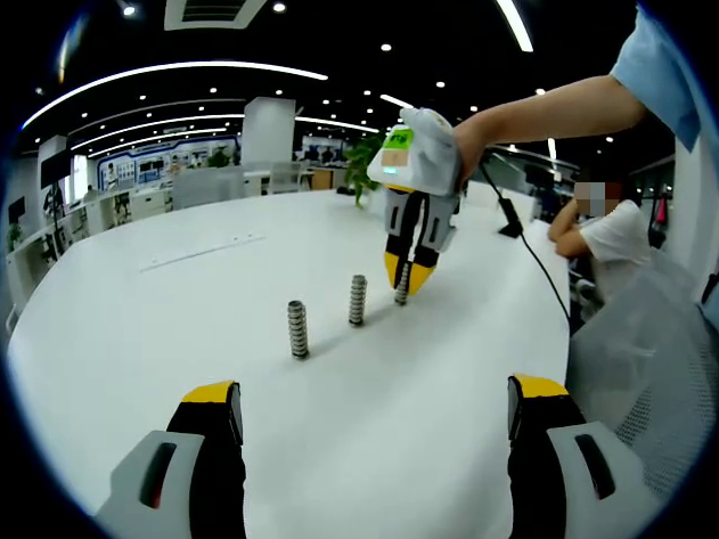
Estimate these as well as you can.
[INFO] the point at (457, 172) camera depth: 211 mm.
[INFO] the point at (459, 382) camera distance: 191 mm.
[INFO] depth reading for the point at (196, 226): 577 mm.
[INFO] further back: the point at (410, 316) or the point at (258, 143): The point at (258, 143).
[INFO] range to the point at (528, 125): 194 mm.
